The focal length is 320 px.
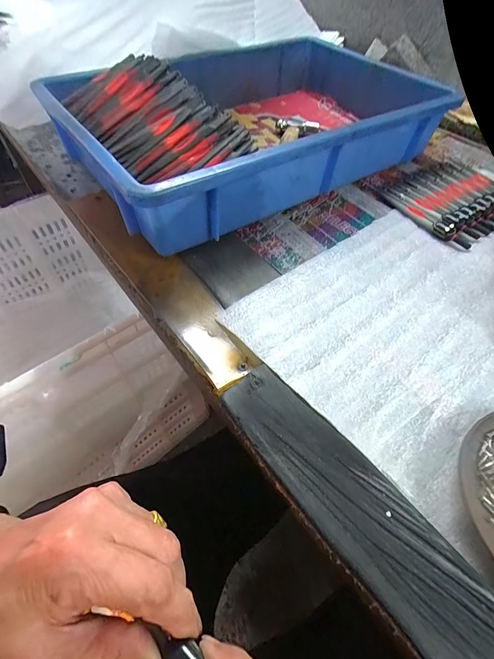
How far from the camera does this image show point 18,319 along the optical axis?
2.096 ft

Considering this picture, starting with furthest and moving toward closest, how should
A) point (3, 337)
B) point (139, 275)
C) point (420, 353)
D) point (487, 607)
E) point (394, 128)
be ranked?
1. point (3, 337)
2. point (394, 128)
3. point (139, 275)
4. point (420, 353)
5. point (487, 607)

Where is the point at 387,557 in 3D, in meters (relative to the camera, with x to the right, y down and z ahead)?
(0.074, 0.120, 0.171)

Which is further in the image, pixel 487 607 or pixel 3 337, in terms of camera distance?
pixel 3 337

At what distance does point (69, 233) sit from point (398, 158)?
56.9cm

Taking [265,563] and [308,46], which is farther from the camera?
[265,563]

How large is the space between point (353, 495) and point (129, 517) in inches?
4.88

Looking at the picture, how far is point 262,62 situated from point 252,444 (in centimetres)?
54.3

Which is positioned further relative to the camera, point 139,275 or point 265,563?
point 265,563

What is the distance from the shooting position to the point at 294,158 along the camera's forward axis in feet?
0.976

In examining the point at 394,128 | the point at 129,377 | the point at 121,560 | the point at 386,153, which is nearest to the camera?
the point at 121,560

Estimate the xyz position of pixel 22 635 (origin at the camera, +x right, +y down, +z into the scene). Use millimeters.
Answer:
(-92, 125, 132)

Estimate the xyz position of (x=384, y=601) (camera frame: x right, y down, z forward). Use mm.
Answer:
(69, 135, 161)

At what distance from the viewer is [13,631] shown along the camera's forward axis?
0.131 m

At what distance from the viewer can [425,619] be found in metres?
0.157

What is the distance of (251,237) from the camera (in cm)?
33.5

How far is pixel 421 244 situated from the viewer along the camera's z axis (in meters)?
0.336

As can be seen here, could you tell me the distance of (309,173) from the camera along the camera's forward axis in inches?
12.99

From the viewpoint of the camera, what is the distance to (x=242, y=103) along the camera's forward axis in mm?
517

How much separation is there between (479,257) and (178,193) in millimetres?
291

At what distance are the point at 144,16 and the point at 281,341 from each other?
41.2 cm

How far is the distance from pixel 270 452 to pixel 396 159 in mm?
407

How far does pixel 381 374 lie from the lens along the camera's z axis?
0.243 meters
